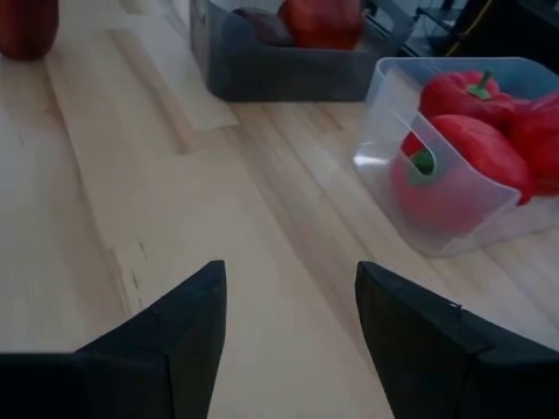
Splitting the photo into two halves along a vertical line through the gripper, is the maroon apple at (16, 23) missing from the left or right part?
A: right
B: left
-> A: right
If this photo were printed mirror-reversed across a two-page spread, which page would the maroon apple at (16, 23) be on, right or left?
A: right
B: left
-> A: right
